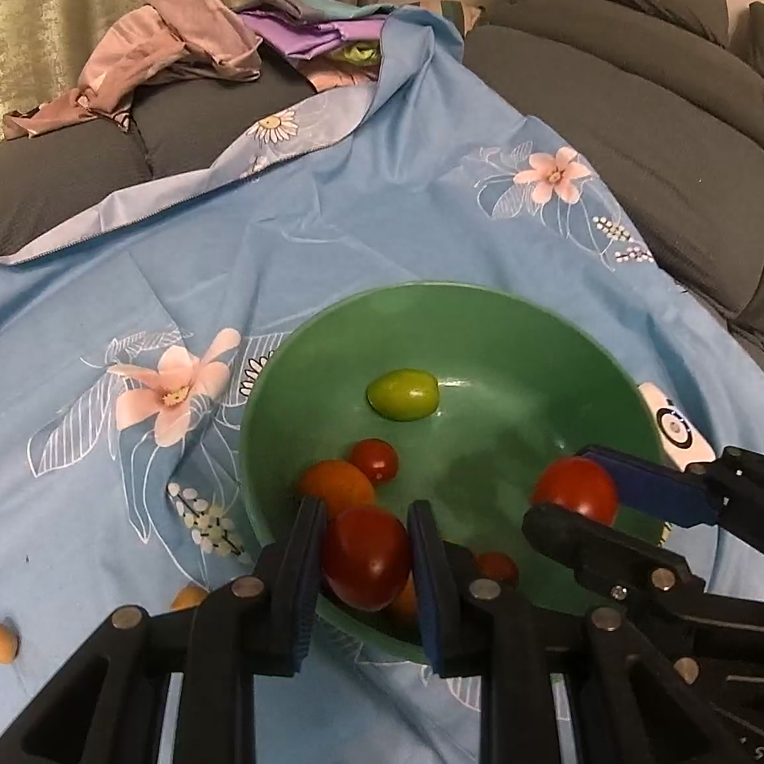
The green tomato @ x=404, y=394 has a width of 1.8 in.
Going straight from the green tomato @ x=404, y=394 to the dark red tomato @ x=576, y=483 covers 5.6 in.
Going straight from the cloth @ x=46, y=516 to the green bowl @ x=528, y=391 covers 13.4 in.
